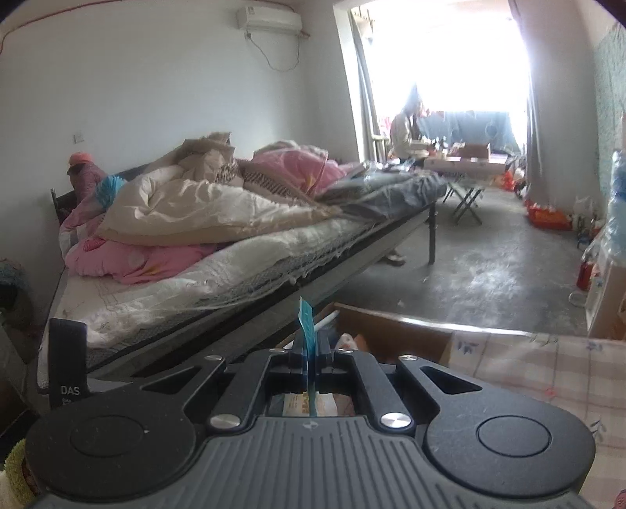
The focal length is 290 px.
How much larger is the depth of the folding stool at (468,202) than that of pixel (411,377)? (in meters)
1.92 m.
How much larger is the depth of pixel (313,117) than that of pixel (146,114)? (in meters)
1.25 m.
How much larger is the depth of pixel (358,72) than that of the checked tablecloth at (548,368)? (in meters)
2.44 m.
How much larger is the depth of pixel (505,121) than that of pixel (410,229)? (in meters)
1.33 m.
Looking at this photo, what's the depth of pixel (438,247)? (in meters)
1.75 m.
